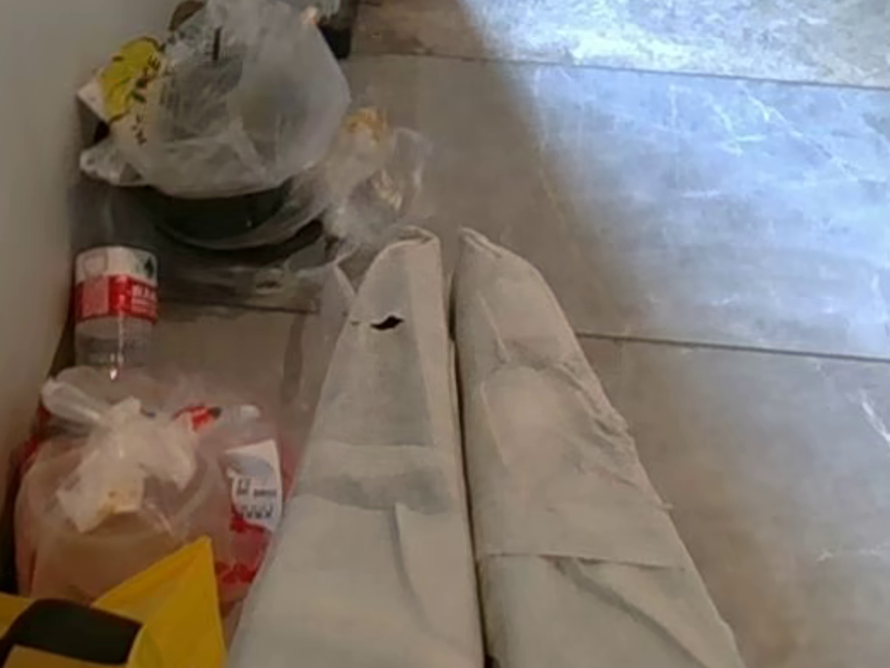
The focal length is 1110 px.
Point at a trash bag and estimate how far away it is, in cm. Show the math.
Pixel: (221, 99)
Endpoints: (94, 177), (327, 47)
Size in the image = √((327 - 94)² + (177 - 47)²) = 267 px
True size ≈ 20.8 cm
Distance = focal length · true size / size in the image = 1110 · 20.8 / 267 = 86.5 cm
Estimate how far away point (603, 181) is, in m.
1.07
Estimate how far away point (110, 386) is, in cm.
75.3
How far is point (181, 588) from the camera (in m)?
0.57
